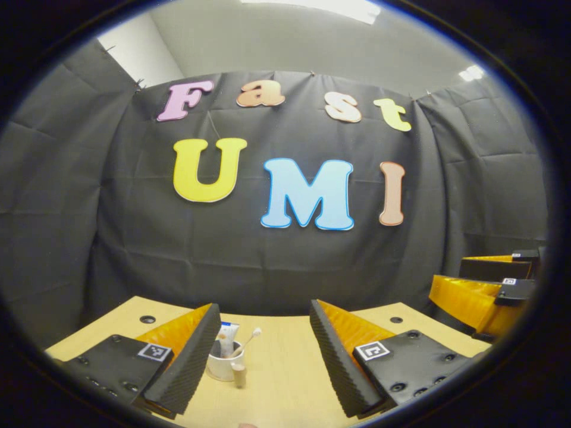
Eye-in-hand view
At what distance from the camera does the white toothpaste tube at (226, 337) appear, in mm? Approximately 309 mm.
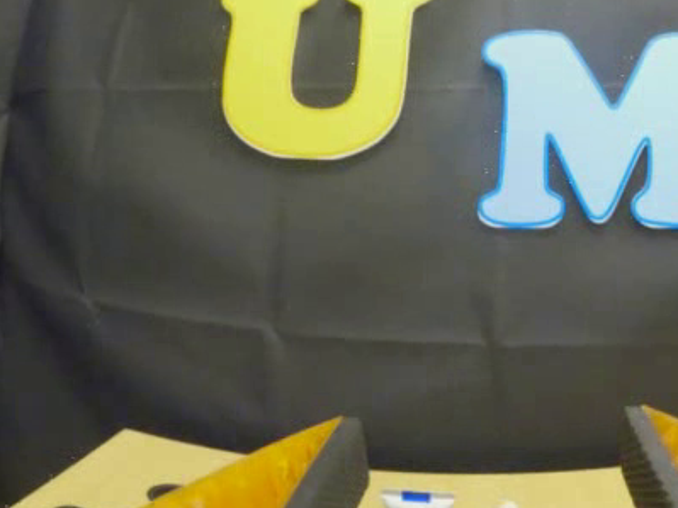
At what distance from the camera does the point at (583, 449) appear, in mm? Approximately 788 mm.
